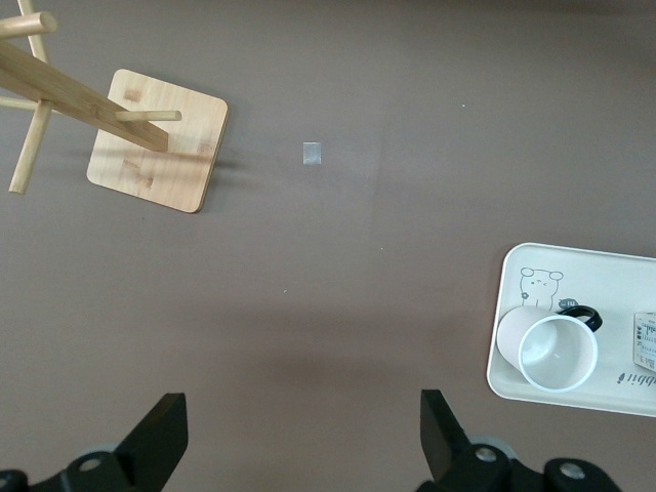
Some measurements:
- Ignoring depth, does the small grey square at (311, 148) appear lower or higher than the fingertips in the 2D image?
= Higher.
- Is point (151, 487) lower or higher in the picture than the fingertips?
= Lower.
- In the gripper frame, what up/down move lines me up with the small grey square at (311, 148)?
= 16.8 centimeters up.
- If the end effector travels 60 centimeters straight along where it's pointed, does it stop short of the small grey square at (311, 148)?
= No.
